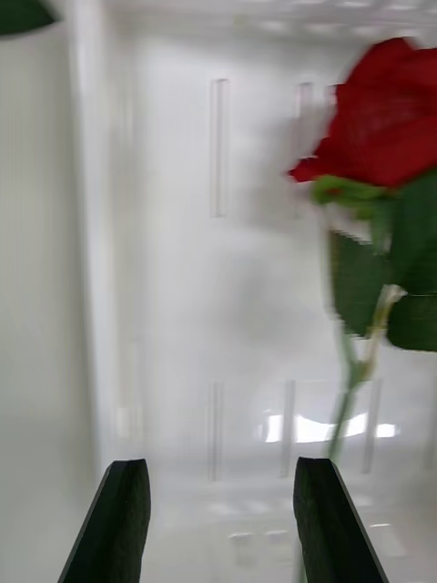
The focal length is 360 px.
(1) Is point (376,30) more remote from the camera than point (388,475)? Reply YES or NO.
Solution: NO
(2) Point (243,274) is how far from the camera?
Solution: 22.5 cm
(3) Using depth, how far is point (80,354) from point (88,372)?
Solution: 1.3 cm
(4) From where this photo was taken, how far away is point (80,354)?
Solution: 22.7 cm
(5) So how far away from us is point (350,382) in this picture?
Solution: 24.1 cm
(6) Point (243,274) and point (376,30): distance?
Solution: 15.0 cm
